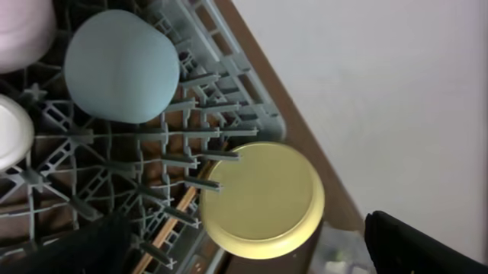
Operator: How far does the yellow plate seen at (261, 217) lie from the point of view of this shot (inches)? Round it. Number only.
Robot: 13
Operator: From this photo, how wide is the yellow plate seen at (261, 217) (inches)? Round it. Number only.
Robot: 7
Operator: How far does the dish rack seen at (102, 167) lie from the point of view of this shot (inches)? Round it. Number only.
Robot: 12
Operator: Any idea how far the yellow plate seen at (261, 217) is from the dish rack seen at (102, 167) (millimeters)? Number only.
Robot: 209
